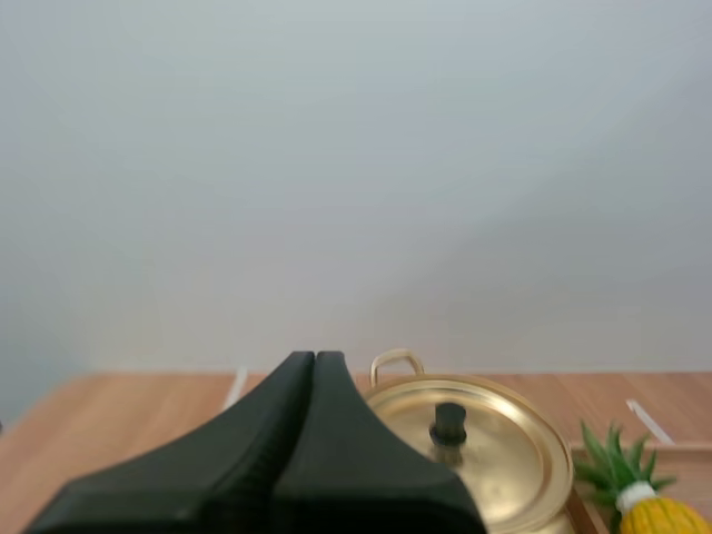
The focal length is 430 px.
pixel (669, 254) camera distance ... 0.49 m
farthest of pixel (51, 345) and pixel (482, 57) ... Pixel (51, 345)
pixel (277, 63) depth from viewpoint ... 0.41 m
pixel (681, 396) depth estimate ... 0.43 m
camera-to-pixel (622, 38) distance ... 0.39 m
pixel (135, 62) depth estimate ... 0.41 m
